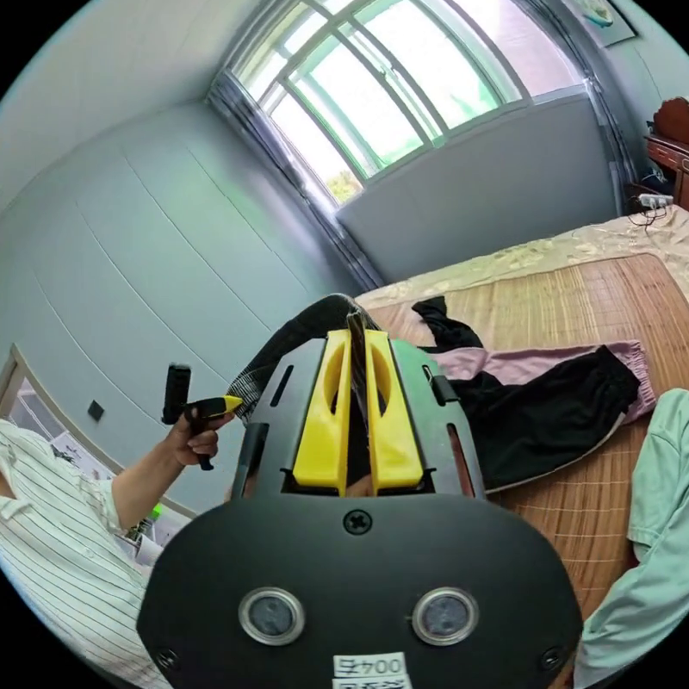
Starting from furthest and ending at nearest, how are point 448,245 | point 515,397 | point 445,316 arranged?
point 448,245 → point 445,316 → point 515,397

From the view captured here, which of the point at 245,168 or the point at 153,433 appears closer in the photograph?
the point at 153,433

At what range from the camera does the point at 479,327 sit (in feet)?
3.25

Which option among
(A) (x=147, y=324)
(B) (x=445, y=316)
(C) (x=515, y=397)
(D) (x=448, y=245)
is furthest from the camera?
(D) (x=448, y=245)

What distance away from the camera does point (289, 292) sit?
2.49m

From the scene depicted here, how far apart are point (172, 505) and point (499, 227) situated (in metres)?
3.60

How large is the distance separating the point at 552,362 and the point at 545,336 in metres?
0.14

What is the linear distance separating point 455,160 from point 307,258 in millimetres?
1843

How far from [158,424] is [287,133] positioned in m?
3.17

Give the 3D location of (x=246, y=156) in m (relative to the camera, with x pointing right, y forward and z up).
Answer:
(-1.181, 2.188, 2.180)

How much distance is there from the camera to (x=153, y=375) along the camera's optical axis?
1588 millimetres

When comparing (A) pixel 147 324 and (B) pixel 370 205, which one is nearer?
(A) pixel 147 324

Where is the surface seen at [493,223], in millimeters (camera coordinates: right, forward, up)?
(1303, 1707, 1065)

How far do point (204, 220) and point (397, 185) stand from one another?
187.3 centimetres

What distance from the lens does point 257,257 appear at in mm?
2279

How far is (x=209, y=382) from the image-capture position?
1.89 meters

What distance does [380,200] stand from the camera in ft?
7.08

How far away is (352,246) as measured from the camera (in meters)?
2.64

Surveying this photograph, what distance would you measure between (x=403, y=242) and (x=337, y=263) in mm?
912

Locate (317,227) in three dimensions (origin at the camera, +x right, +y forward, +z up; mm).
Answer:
(-342, 2718, 1407)

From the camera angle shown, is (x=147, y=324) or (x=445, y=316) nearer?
(x=445, y=316)

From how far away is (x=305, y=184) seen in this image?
2340 mm

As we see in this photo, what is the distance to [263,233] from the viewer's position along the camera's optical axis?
7.616 feet
